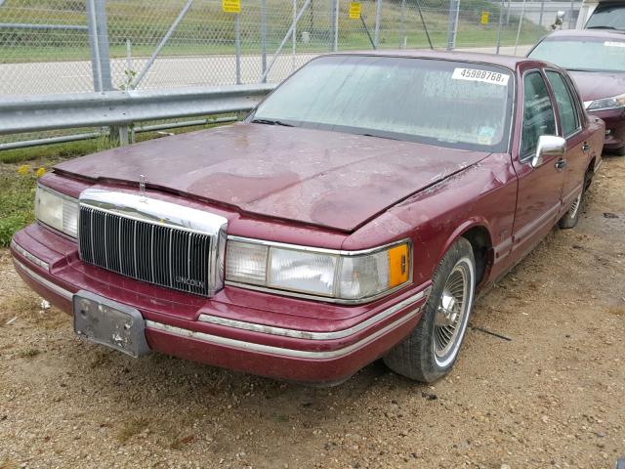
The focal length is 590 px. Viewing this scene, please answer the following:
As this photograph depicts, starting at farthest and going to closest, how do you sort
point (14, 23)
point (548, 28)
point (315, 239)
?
1. point (548, 28)
2. point (14, 23)
3. point (315, 239)

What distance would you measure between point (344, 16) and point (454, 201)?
770cm

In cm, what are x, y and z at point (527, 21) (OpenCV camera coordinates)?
(652, -646, 1802)

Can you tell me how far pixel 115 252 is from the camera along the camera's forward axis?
2.49 meters

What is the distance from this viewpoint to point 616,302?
13.3 feet

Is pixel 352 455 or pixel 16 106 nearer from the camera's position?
pixel 352 455

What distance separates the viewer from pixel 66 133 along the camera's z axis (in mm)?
7438

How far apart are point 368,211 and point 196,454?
1210 millimetres

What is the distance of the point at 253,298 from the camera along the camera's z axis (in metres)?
2.26

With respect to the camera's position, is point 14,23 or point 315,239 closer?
point 315,239

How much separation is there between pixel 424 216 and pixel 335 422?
3.31 feet

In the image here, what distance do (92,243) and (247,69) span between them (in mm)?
6220

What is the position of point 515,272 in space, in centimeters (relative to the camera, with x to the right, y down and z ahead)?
(155, 29, 456)

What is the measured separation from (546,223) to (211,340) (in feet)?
9.09

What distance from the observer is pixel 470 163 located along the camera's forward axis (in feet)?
10.1

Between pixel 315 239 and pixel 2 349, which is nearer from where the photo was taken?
pixel 315 239

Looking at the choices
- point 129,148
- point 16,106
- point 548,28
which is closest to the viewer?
point 129,148

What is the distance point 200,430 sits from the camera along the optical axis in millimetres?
2576

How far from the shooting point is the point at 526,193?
3467 mm

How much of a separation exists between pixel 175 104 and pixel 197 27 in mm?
1673

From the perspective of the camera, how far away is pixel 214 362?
2.27 meters

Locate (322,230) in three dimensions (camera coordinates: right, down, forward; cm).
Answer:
(4, -2, 223)

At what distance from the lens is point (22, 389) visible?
2.82m
